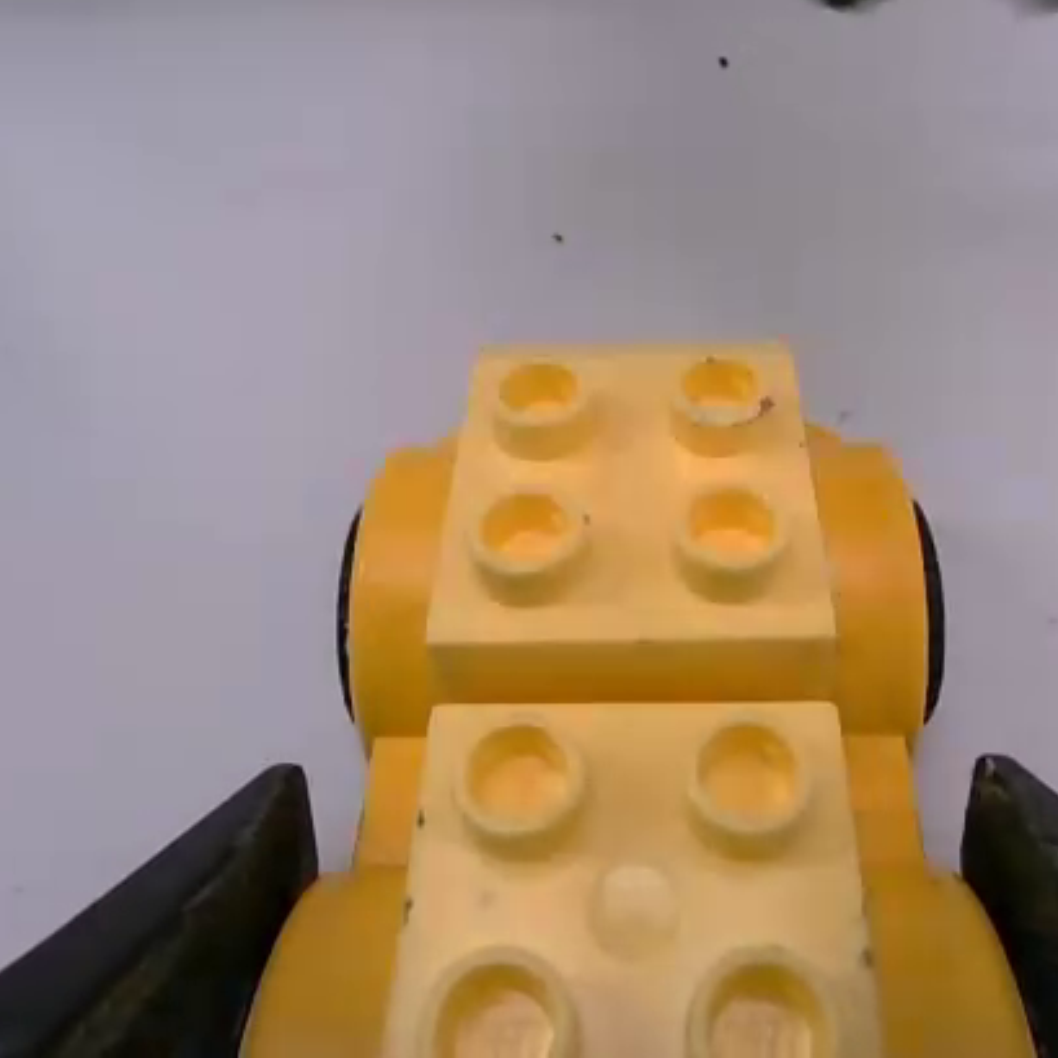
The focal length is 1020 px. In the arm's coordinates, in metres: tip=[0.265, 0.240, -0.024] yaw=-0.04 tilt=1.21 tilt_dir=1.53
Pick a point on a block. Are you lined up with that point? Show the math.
Block: pixel (637, 888)
Where the gripper would land if lowered vertically: (644, 821)
Offset right in the picture ≈ 0.000 m
Offset up in the picture ≈ -0.015 m
Picture right, in the arm's axes = (cos(yaw), sin(yaw)) = (cos(-0.04), sin(-0.04)) = (0.999, -0.040)
Picture up, in the arm's axes = (-sin(yaw), cos(yaw)) = (0.040, 0.999)
Move = offset right · picture right + offset up · picture up = 0.000 · (0.999, -0.040) + (-0.015) · (0.040, 0.999) = (-0.001, -0.015) m
Target = tip + move = (0.265, 0.240) + (-0.001, -0.015) = (0.264, 0.225) m
Length of the move = √((-0.001)² + (-0.015)²) = 0.015 m
Lined up (within 0.02 m)? 0.015 < 0.02, so yes
